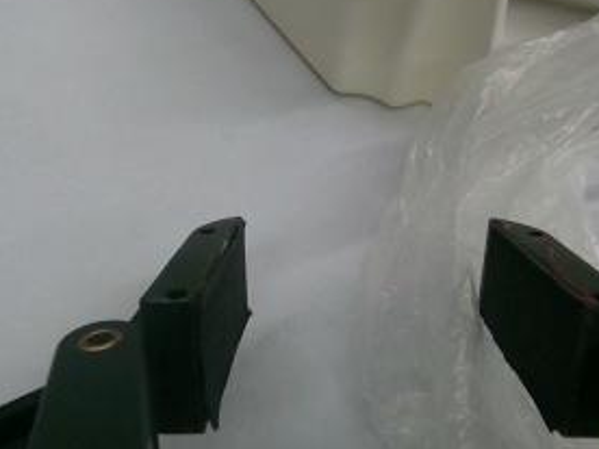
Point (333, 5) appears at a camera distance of 14.7 cm.
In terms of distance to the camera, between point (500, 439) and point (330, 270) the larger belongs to point (330, 270).
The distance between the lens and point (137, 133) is 15.4 cm.
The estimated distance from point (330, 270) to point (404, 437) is 4.6 cm.
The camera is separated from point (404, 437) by 10.2 cm.
